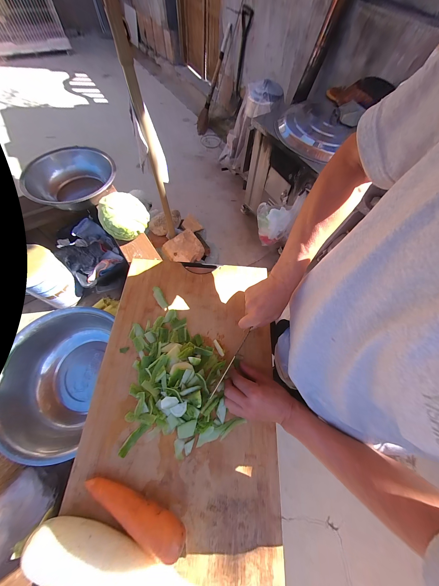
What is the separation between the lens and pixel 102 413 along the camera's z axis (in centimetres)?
38.6

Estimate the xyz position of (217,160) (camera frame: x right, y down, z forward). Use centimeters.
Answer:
(-2.5, -131.7, 197.6)

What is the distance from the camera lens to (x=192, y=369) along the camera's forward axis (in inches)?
15.92

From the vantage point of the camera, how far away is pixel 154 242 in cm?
108.3

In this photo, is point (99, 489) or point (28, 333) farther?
point (28, 333)

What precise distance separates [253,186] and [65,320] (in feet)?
4.598

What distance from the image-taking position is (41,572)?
0.272 metres

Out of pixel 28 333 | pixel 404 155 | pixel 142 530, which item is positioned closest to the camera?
pixel 404 155

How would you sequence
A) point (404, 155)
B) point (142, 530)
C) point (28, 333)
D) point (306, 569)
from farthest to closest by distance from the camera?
point (306, 569), point (28, 333), point (142, 530), point (404, 155)

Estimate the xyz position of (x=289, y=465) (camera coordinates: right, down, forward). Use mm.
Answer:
(352, 858, 1014)

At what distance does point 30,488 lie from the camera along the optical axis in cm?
46.9

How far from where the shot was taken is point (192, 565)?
1.010 ft

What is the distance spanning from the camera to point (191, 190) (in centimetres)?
176.0

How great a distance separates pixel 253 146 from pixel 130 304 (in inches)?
49.50

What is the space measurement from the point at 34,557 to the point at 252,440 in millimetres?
339

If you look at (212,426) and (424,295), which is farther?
(212,426)

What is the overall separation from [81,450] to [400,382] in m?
0.491

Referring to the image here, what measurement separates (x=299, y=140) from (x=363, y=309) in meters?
1.247

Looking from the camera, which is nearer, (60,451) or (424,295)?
(424,295)

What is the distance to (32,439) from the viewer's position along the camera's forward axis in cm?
45.6

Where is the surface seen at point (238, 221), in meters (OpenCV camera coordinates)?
(0.154, -0.596, 1.651)

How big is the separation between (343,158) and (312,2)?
2301 millimetres

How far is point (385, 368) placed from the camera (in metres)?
0.196
